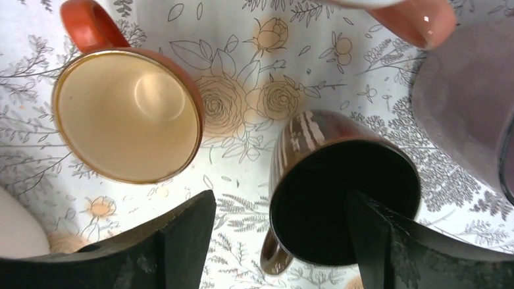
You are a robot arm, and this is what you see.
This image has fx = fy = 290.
> Tell me the along-axis distance from the gripper's tips to the orange mug at (128,114).
a. 35 millimeters b. 51 millimeters
a
> Report fingertip-to-purple mug at (493,105) range.
a. 104 millimeters b. 196 millimeters
a
> is the orange mug at (128,114) left of the jaws
a. No b. Yes
b
